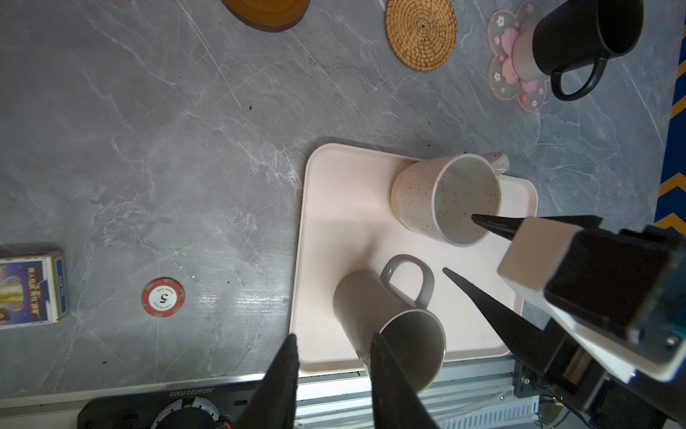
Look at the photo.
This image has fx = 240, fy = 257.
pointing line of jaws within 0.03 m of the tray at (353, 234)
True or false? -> False.
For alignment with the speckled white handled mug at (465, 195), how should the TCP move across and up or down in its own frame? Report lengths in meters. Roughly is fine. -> You'd move 0.16 m right and 0.03 m down.
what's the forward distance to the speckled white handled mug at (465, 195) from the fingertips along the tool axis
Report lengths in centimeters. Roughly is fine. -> Estimated 20 cm.
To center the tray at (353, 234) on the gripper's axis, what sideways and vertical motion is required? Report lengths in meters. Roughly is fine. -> Shift 0.03 m right and 0.08 m down.
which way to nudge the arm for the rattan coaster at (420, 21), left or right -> For the rattan coaster at (420, 21), it's right.
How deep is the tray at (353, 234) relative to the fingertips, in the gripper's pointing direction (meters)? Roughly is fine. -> Looks like 0.21 m.
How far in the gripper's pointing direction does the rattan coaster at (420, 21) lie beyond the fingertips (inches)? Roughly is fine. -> Estimated 13 in.
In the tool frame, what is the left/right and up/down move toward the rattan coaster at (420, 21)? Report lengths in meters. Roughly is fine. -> Move 0.12 m right and 0.15 m up.
